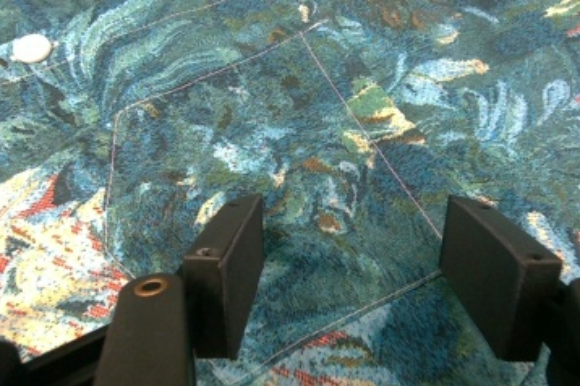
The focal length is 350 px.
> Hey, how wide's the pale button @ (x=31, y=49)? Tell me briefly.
I'd put it at 15 millimeters.
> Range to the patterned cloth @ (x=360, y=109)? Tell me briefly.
Roughly 131 millimeters.
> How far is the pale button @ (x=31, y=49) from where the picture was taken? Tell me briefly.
About 142 millimeters.
